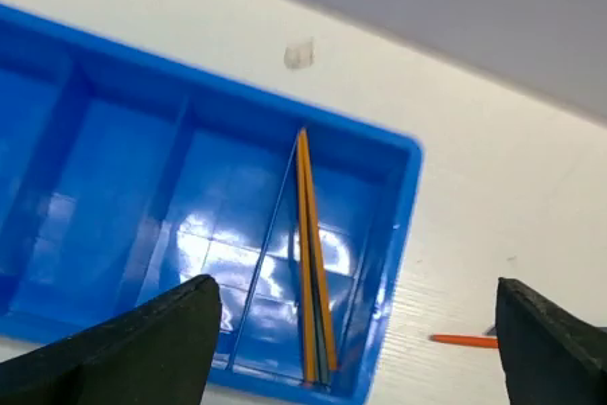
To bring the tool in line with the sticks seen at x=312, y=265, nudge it left.
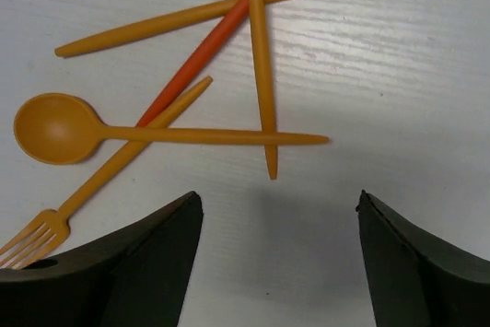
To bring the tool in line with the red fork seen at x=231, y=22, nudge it left.
